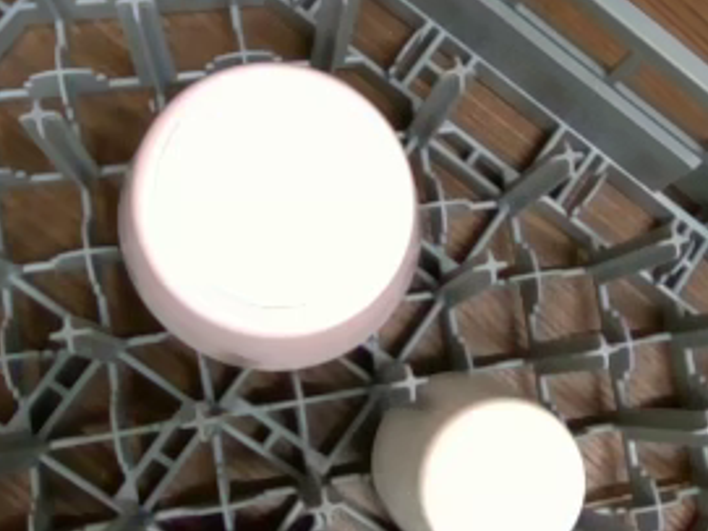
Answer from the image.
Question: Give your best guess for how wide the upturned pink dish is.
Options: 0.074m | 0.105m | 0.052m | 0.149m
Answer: 0.105m

